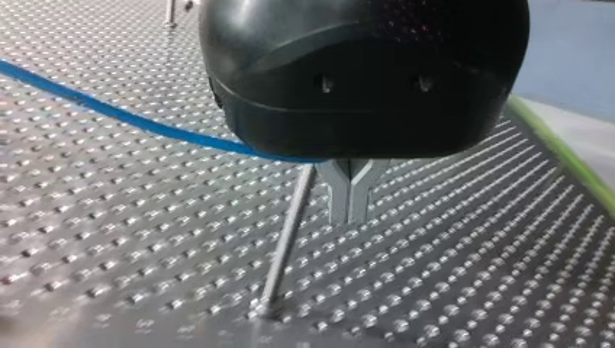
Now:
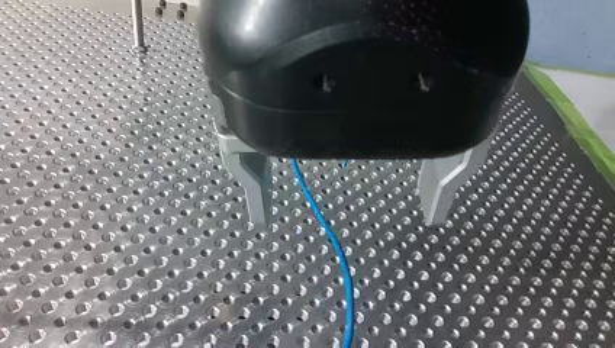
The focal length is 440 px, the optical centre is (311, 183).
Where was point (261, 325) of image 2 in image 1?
[263, 192]
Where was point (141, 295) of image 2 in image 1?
[164, 157]
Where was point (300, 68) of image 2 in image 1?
on the gripper
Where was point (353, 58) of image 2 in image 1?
on the gripper
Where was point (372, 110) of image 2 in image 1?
on the gripper
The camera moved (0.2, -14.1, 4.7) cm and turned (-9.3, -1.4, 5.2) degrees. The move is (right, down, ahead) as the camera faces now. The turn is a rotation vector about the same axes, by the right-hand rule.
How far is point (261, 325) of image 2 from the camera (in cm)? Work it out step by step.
Same point in image 1: (263, 192)
Lens distortion: small
With the camera's turn undone = (263, 192) rotated by (9.3, 1.4, -5.2) degrees = (271, 124)
Shift in y = 124 - 325 = -201 px
Pixels from centre = 124 - 183 = -59 px
Depth = (focal length × move down - pixels from centre × move ahead) / shift = (440 × (-14.1) - (-59) × 4.7) / (-201) = (-6204 - (-277.3)) / (-201) = -5926.7 / (-201) = 29.5 cm
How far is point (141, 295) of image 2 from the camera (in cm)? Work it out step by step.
Same point in image 1: (164, 157)
Lens distortion: small
With the camera's turn undone = (164, 157) rotated by (9.3, 1.4, -5.2) degrees = (168, 98)
Shift in y = 98 - 295 = -197 px
Pixels from centre = 98 - 183 = -85 px
Depth = (focal length × move down - pixels from centre × move ahead) / shift = (440 × (-14.1) - (-85) × 4.7) / (-197) = (-6204 - (-399.5)) / (-197) = -5804.5 / (-197) = 29.5 cm
